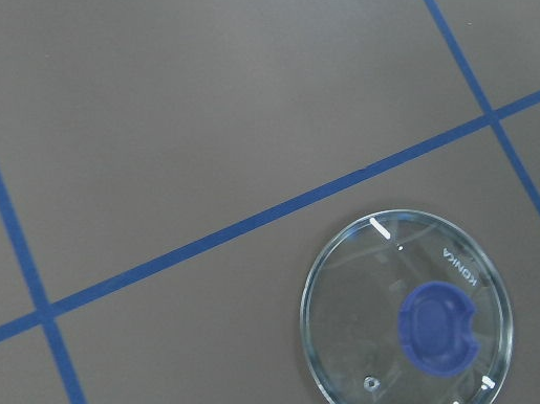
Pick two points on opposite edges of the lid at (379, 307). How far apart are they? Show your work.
Physical size ≈ 17.7 cm
Edges: (301, 307), (510, 307)
Size in the image = 510 - 301 = 209 px
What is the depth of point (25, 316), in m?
0.35
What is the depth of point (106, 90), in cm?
39.1
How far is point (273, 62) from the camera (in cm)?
41.9
